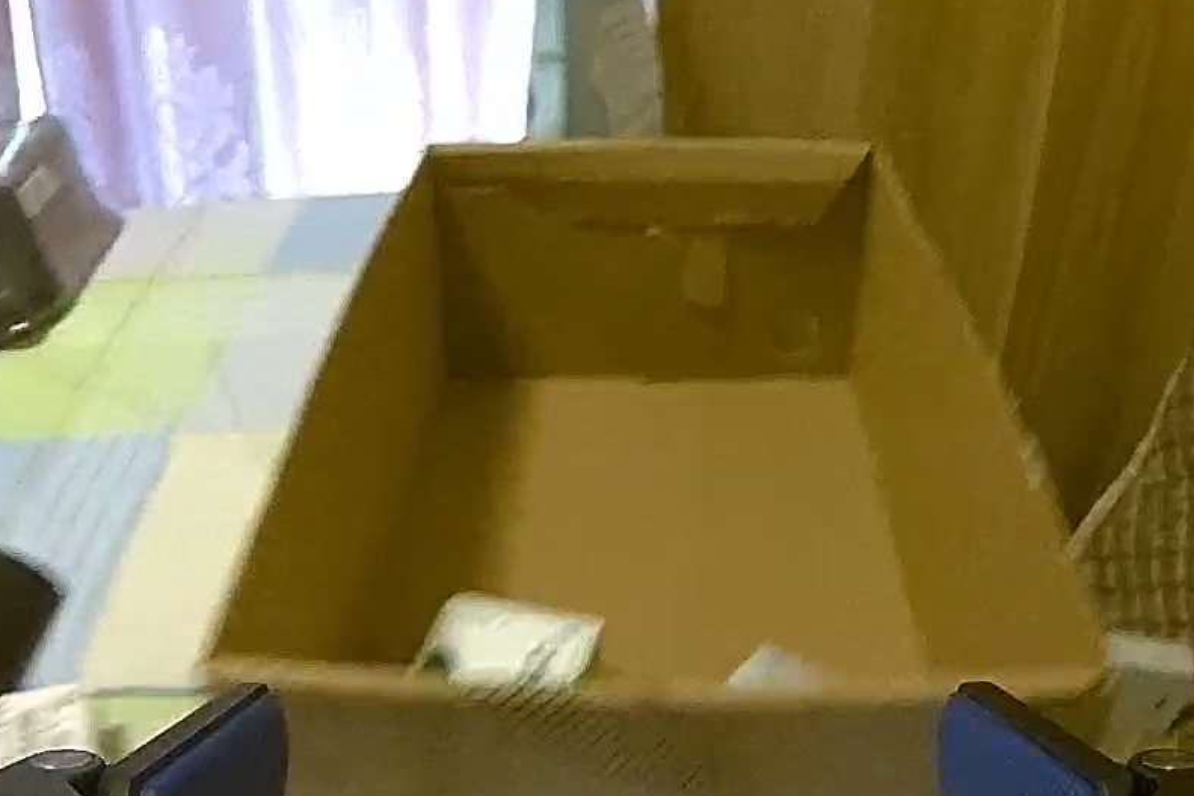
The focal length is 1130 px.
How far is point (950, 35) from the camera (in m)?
0.742
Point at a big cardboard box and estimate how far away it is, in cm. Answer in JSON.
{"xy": [684, 391], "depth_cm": 56.2}
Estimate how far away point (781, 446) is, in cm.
52.6
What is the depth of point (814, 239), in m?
0.523
